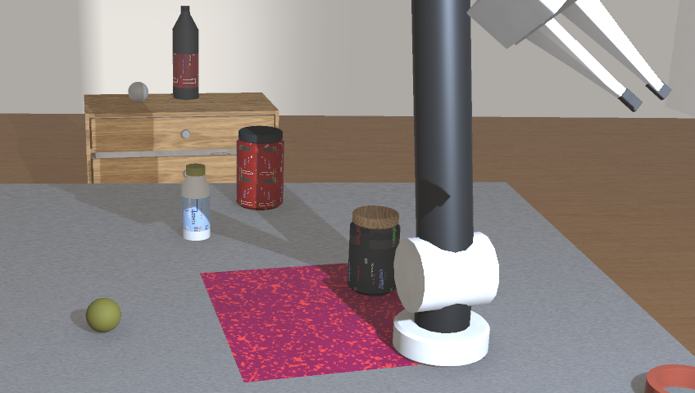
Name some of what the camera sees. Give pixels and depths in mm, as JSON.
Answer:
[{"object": "bottle", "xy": [195, 204], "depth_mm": 1529}, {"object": "ball", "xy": [103, 314], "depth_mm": 1190}]

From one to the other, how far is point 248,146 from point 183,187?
0.183 metres

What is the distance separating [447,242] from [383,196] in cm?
67.9

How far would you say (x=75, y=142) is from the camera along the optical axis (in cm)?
502.9

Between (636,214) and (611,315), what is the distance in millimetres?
3025

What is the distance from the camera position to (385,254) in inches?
52.63

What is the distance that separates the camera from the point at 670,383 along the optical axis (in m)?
1.131

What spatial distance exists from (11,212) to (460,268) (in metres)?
0.865

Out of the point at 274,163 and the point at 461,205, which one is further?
the point at 274,163

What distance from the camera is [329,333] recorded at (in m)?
1.234

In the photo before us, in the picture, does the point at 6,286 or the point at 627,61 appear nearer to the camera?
the point at 627,61

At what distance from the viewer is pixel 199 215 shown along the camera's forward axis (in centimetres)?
153.6

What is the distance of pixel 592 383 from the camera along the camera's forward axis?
113.3 centimetres

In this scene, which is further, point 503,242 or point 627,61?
point 503,242

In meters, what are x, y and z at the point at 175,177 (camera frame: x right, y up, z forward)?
(-0.548, 0.061, 3.109)

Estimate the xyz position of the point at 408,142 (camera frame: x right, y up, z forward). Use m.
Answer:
(0.334, 0.298, 5.335)

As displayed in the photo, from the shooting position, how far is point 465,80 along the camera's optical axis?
1.130 metres

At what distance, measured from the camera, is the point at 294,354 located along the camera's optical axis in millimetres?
1175
